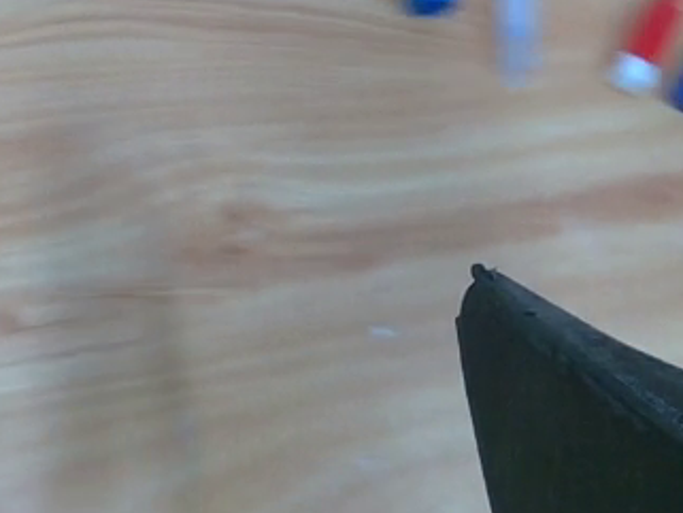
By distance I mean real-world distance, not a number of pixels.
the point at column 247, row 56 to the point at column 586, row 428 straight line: 22.0 cm
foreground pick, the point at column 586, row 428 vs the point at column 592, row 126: The point at column 586, row 428
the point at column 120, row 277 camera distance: 28.4 cm
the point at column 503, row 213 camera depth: 31.0 cm
